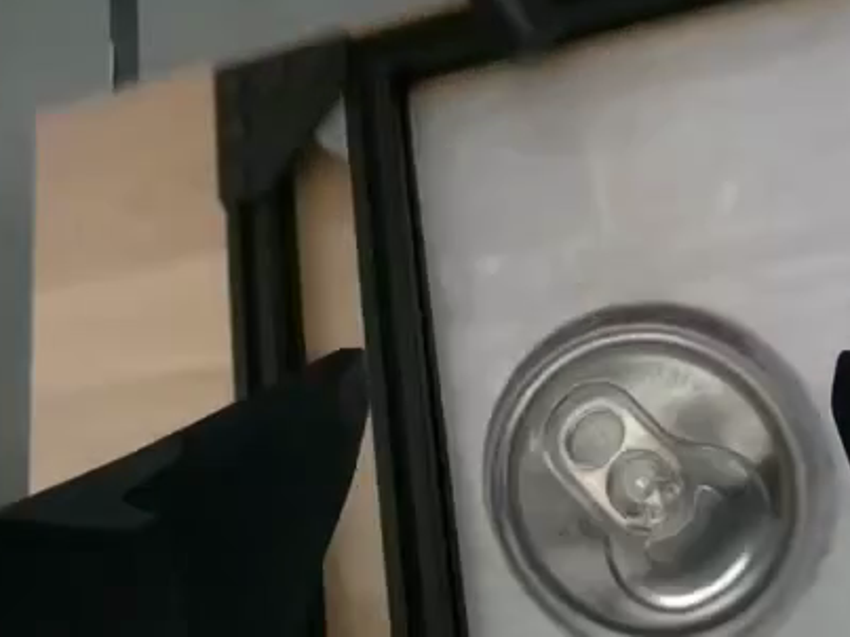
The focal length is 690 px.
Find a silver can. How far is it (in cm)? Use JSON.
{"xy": [661, 458], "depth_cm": 23.4}
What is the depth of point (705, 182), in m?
0.247
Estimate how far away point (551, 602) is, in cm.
23.4
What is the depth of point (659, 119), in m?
0.255
